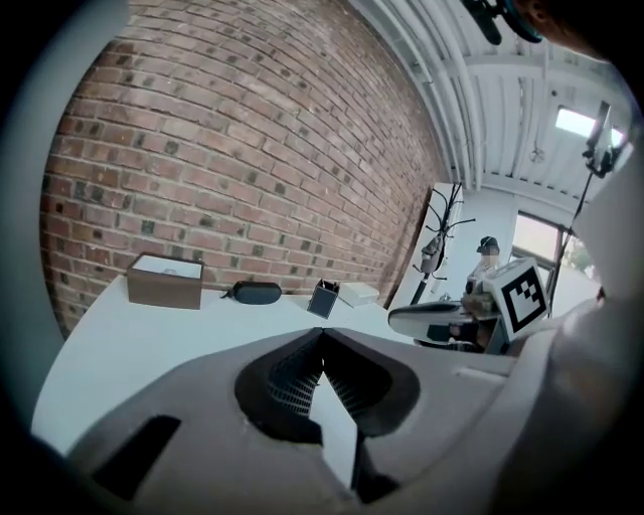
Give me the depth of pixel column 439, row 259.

0.937 m

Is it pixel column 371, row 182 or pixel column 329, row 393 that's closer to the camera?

pixel column 329, row 393

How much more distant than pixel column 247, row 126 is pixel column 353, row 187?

0.345 m

